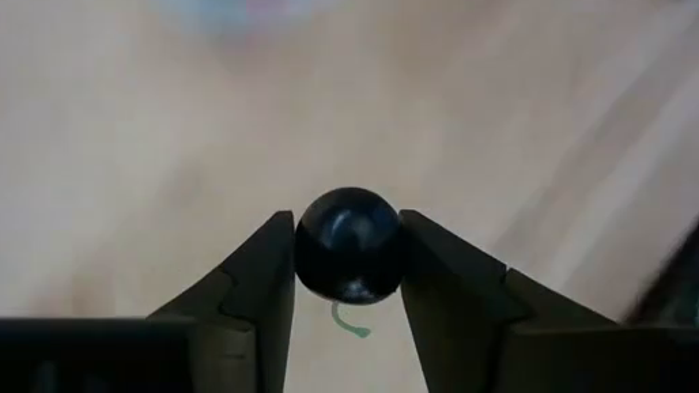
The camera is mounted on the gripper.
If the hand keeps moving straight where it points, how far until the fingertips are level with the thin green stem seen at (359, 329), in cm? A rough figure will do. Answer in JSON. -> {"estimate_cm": 8}
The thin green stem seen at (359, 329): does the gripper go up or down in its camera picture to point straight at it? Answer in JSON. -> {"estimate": "down"}
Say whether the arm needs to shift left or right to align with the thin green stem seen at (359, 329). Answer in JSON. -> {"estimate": "right"}
